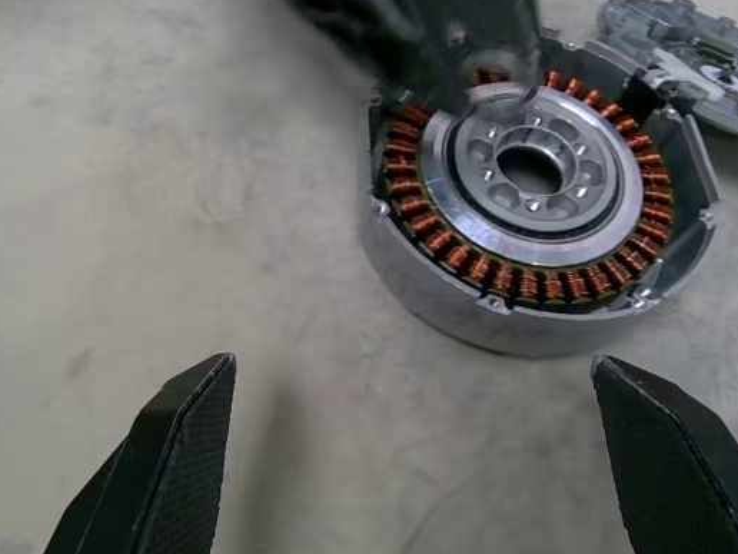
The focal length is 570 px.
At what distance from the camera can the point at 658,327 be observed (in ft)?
0.501

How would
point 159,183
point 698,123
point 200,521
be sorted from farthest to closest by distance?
point 698,123, point 159,183, point 200,521

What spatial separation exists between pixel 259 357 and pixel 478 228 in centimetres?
6.1

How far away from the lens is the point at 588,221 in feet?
0.448

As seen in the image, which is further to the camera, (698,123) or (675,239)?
(698,123)

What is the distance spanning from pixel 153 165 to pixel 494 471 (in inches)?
4.89

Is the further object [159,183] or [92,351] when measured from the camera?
[159,183]

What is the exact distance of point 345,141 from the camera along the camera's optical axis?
0.568ft

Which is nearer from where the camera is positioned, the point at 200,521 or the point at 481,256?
the point at 200,521

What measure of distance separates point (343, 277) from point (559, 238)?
55 millimetres

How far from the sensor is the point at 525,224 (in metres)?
0.135

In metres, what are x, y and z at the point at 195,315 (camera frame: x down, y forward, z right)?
(0.010, 0.142, -0.044)

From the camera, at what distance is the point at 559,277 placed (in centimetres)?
13.5

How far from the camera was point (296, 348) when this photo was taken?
14.1cm

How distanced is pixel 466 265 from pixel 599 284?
0.102 ft

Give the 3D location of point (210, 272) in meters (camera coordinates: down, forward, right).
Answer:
(-0.001, 0.148, -0.042)

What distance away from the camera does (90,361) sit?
0.134m

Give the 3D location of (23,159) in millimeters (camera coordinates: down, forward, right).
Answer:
(-34, 160, -99)

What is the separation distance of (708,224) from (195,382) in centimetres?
12.4

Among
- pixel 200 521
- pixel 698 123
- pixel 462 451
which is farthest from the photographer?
pixel 698 123

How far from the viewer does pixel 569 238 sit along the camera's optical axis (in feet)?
0.443

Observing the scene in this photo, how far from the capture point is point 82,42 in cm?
18.4

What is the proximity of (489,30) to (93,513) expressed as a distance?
102mm
